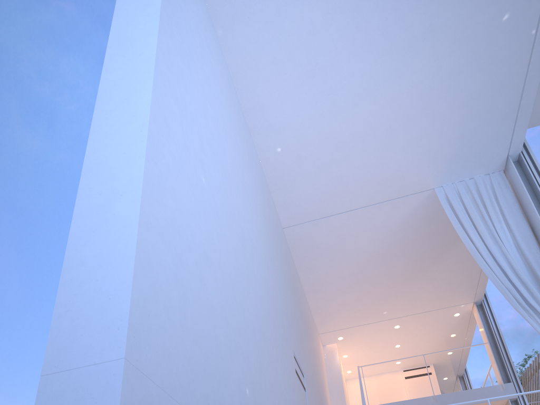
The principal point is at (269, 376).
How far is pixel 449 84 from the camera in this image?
2705 mm

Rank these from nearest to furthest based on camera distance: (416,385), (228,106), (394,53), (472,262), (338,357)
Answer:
(228,106) < (394,53) < (472,262) < (338,357) < (416,385)

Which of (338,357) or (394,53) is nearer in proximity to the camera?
(394,53)

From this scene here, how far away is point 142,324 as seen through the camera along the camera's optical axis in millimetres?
932

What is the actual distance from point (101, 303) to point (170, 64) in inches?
41.1

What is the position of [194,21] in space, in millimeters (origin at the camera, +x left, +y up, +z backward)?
(334, 1567, -1914)

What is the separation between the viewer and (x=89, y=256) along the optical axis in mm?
999

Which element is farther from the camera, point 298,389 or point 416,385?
point 416,385

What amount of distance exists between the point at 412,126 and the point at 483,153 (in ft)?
2.07

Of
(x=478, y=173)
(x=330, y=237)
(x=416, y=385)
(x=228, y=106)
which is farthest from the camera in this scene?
(x=416, y=385)

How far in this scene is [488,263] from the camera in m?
2.96

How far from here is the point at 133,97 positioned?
1.26 metres

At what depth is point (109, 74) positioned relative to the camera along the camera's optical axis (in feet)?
4.47

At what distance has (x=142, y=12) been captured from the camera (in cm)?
150

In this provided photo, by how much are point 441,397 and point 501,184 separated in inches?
79.7

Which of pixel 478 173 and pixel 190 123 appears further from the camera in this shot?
pixel 478 173

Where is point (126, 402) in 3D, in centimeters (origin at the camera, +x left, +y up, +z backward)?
(27, -5, -81)

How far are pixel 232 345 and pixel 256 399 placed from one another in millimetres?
286

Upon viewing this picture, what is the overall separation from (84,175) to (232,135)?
1.39m

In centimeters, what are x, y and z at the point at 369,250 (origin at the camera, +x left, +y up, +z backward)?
(-91, 115, -396)

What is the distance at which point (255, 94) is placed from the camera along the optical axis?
268cm

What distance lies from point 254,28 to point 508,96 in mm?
1681

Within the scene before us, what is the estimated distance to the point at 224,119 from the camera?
2151 mm
